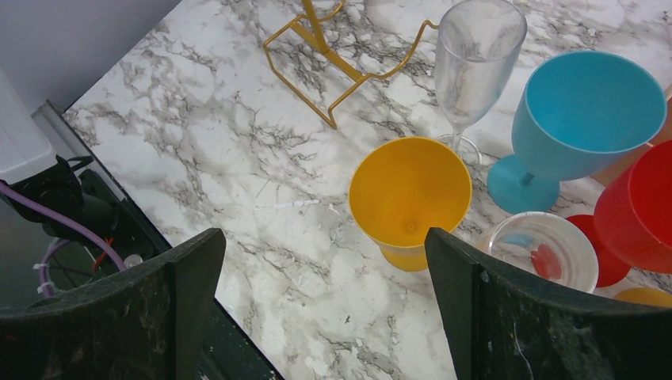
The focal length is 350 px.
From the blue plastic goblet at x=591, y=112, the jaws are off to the left as seen in the photo.
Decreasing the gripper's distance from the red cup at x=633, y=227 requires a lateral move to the right.
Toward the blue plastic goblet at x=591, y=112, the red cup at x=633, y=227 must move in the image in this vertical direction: up.
